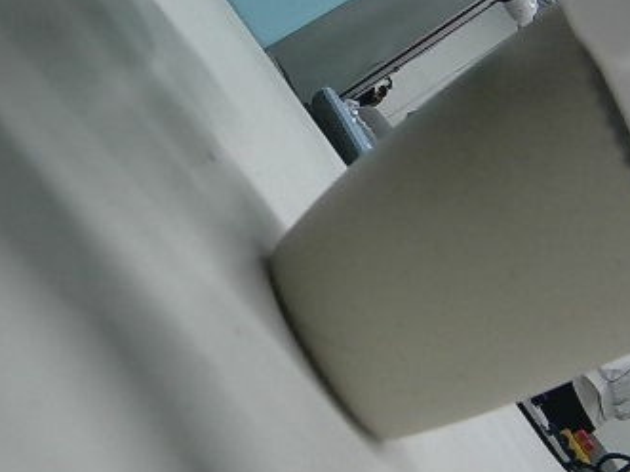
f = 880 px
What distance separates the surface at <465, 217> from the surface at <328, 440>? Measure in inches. Looks like 2.1 inches.
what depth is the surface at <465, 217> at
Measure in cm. 17.9 centimetres, roughly.
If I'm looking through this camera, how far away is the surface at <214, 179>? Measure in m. 0.220 metres.
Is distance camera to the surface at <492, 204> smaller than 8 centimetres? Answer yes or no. No.
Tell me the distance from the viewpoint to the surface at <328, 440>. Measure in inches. Estimated at 7.1 inches.
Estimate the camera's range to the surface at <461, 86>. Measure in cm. That's 19.1 centimetres.
